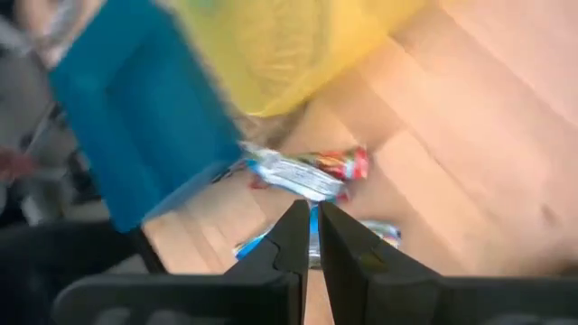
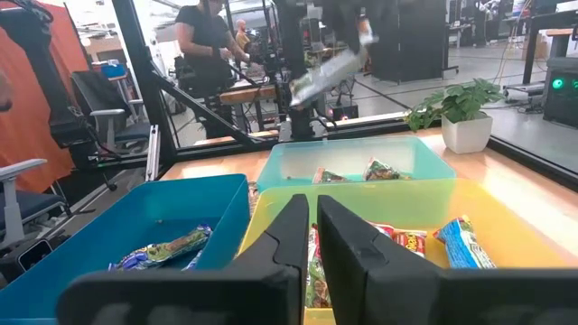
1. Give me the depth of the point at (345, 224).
7.8 centimeters
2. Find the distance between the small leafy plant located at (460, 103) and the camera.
51.9 centimeters
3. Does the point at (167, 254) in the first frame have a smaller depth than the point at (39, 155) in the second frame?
Yes
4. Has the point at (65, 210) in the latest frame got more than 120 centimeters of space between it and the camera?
Yes
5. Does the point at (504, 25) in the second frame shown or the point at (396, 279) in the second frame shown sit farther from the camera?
The point at (504, 25) in the second frame shown
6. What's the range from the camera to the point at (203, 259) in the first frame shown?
39.0 centimeters
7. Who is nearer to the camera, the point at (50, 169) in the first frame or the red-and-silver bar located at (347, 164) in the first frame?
The red-and-silver bar located at (347, 164) in the first frame
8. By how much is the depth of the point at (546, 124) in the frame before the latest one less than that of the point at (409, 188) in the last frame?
10.9 centimeters
